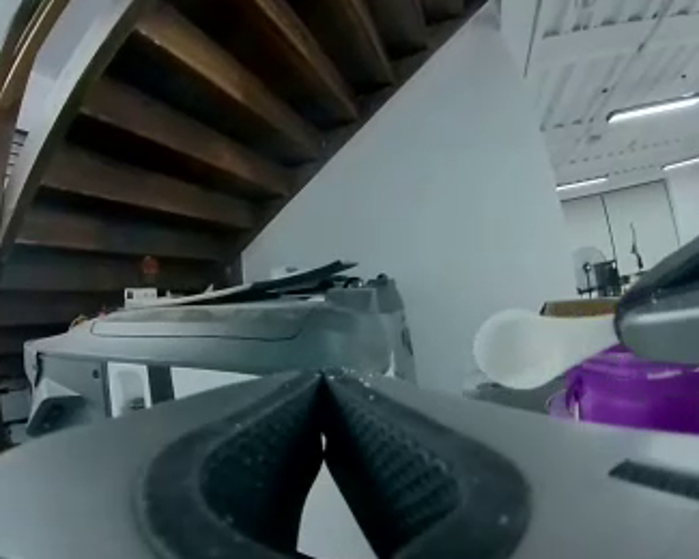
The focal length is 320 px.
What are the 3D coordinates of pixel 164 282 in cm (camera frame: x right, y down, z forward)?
(-92.1, 4.3, 148.8)

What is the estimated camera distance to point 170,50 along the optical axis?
64.8 cm

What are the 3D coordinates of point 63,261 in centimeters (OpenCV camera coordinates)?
(-116.5, -2.5, 105.0)

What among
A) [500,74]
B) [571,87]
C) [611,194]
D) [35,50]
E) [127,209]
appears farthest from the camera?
[611,194]

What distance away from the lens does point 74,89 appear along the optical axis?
1.808 feet

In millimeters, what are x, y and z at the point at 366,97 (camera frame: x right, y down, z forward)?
(105, -923, 1494)

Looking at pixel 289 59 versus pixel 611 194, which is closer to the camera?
pixel 289 59

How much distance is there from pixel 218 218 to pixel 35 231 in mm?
782

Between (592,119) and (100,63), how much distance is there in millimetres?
4255

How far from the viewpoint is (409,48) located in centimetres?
136.3

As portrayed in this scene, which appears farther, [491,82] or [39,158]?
[491,82]

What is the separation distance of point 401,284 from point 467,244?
1.190 ft

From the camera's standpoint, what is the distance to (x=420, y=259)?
60.11 inches

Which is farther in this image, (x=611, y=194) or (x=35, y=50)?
(x=611, y=194)

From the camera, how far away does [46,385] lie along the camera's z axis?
1.269 ft

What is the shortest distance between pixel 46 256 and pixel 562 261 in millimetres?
2214

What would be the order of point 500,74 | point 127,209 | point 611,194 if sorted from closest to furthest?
point 127,209 < point 500,74 < point 611,194

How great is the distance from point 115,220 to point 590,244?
5740 millimetres

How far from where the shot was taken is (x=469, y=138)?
4.684 ft

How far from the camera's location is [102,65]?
0.551 meters

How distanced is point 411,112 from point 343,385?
1638 mm

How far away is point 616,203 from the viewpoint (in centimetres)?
431.4

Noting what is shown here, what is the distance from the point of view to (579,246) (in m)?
4.514
